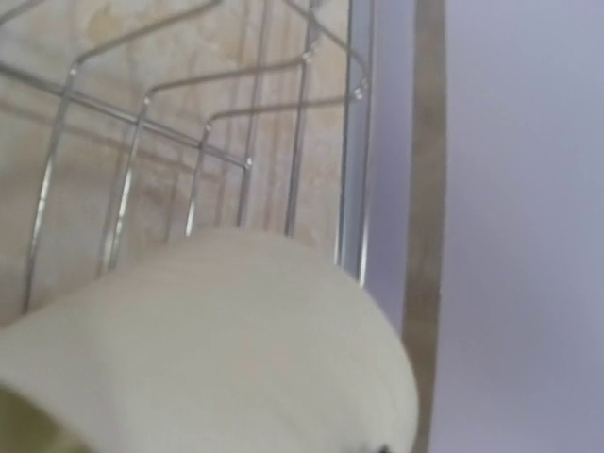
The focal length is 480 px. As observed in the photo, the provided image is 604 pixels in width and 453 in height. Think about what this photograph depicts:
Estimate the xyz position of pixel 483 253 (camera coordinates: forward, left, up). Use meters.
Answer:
(0.330, -0.133, -0.019)

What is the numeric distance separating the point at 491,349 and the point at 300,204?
16.7 centimetres

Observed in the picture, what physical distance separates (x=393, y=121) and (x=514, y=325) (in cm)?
18.8

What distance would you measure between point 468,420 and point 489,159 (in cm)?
18.7

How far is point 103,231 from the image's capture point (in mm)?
182

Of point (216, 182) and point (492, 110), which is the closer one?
point (216, 182)

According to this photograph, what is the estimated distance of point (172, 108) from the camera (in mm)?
210

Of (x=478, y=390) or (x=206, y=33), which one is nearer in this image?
(x=206, y=33)

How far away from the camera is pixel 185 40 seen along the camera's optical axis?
21.7 cm

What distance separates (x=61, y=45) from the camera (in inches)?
6.65

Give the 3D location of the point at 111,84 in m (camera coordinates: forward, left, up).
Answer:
(0.186, 0.076, 0.059)

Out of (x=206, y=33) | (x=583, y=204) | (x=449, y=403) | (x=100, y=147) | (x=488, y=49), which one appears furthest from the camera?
(x=488, y=49)

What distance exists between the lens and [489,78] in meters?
0.35

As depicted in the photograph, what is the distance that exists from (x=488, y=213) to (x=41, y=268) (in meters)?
0.29

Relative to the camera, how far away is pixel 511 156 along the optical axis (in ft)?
1.08

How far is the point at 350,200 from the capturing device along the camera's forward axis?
1.055 feet

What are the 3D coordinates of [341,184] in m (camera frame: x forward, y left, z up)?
(0.318, -0.029, 0.028)

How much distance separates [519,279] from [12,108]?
0.31 metres

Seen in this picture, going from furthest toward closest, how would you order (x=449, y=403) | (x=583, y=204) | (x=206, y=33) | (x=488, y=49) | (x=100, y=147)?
(x=488, y=49) > (x=449, y=403) > (x=583, y=204) > (x=206, y=33) > (x=100, y=147)

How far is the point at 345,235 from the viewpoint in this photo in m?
0.32

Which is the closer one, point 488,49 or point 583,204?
point 583,204

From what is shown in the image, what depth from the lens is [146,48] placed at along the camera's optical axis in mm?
200

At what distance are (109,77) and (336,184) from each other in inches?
6.52
